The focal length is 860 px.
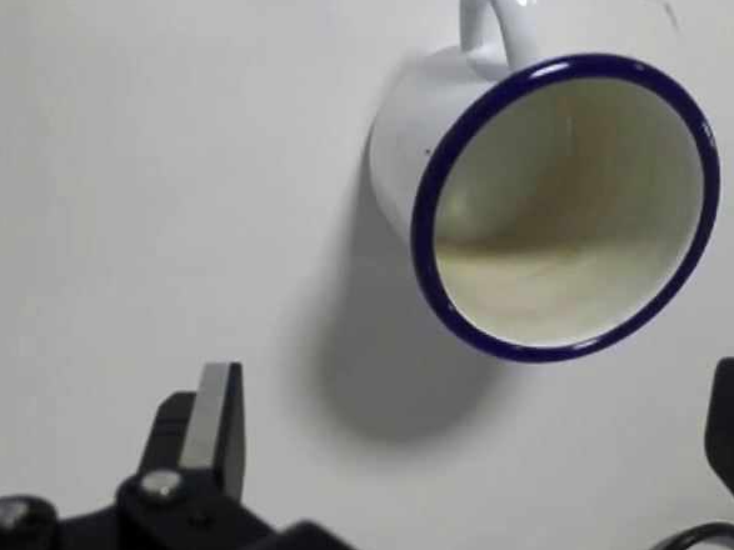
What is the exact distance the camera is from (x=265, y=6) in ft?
0.923

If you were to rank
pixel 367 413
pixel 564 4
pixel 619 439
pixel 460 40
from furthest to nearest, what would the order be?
pixel 619 439
pixel 367 413
pixel 564 4
pixel 460 40

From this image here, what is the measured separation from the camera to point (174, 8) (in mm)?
275

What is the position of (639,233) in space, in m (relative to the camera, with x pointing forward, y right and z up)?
(0.280, 0.086, 0.013)

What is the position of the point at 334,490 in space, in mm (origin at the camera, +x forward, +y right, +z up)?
(365, -14, -92)

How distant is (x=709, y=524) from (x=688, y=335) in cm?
11.0

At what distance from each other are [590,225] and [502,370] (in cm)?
8.6

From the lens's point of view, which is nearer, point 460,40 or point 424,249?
point 424,249

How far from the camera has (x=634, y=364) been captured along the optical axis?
376 millimetres

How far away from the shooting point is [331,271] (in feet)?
1.064

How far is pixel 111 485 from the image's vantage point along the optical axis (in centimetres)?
33.8

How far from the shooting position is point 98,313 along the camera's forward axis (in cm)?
30.8

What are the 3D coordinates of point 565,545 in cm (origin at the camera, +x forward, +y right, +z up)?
(41.1, 9.3, -12.8)

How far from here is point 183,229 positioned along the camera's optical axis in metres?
0.303

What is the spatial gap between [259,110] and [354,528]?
190 mm

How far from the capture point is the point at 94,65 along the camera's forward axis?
27.5 cm

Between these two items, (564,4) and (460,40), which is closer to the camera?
(460,40)

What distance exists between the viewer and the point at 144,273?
1.004 feet

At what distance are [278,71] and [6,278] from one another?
120 millimetres

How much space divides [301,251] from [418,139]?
0.257 ft

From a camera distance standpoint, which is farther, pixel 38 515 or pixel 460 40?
pixel 460 40

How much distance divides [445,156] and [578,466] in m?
0.216

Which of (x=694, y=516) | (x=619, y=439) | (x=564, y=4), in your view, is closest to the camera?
(x=564, y=4)
